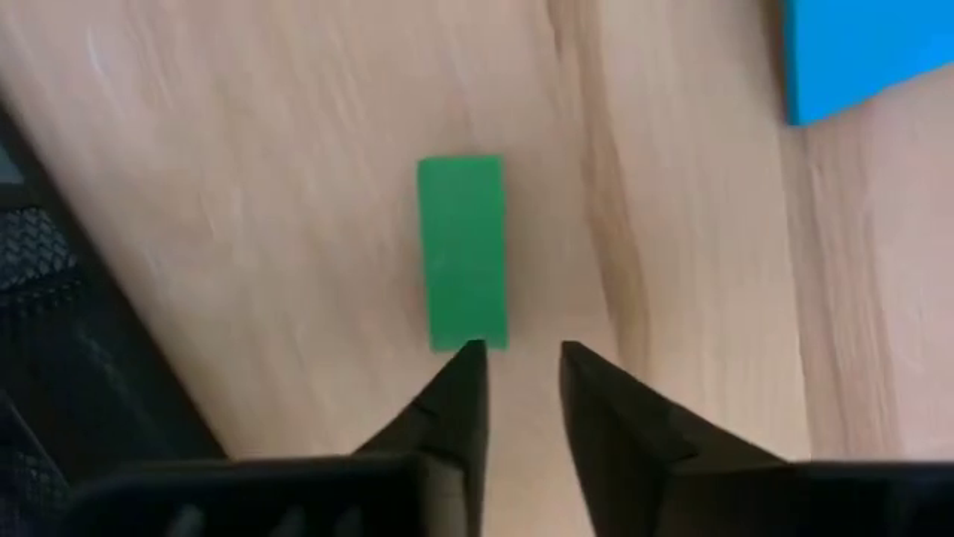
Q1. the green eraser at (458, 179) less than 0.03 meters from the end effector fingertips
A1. no

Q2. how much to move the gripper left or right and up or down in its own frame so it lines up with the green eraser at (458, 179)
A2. left by 0.015 meters, up by 0.038 meters

